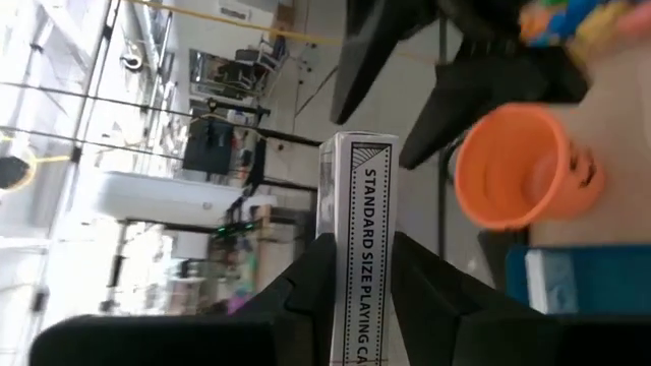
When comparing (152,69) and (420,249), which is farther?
(152,69)

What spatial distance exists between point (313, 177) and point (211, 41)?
2.288m

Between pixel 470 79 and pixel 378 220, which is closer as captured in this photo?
pixel 378 220

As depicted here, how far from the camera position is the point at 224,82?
4.057 metres

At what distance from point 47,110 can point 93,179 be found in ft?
2.712

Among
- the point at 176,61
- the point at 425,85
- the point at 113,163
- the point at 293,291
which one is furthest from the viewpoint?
the point at 176,61

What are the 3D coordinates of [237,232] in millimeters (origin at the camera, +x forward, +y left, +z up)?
(3126, 860, -438)

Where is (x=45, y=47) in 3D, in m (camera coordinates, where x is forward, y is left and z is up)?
(3.408, 2.957, 1.453)

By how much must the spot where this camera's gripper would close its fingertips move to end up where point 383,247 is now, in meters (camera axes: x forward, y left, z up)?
(-0.013, -0.006, 0.001)

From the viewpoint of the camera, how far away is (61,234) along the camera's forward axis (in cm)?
344.0

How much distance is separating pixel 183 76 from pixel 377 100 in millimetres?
2620

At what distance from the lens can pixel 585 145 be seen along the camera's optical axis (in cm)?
47.0

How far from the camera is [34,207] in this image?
3.300 metres

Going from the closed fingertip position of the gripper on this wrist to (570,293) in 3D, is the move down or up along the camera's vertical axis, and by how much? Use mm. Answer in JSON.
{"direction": "down", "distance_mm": 125}

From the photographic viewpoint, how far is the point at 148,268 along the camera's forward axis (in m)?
3.710

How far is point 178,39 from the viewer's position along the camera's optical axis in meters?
3.958

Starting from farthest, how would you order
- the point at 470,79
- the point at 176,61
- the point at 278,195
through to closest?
1. the point at 176,61
2. the point at 278,195
3. the point at 470,79

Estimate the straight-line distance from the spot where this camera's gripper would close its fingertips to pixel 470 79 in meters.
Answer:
0.117

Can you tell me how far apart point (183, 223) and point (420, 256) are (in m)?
4.173

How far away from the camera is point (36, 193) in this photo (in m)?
3.317

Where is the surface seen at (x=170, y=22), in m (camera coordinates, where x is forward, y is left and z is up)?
(4.015, 1.941, 2.011)

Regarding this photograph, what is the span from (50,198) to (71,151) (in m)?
0.532

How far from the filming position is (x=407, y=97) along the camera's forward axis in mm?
2457

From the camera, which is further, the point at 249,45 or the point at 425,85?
the point at 249,45

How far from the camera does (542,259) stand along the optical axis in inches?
16.99

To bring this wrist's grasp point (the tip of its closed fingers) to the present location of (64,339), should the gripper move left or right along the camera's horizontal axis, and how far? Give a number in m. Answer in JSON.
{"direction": "left", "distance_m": 0.039}

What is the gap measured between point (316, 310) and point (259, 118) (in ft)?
10.368
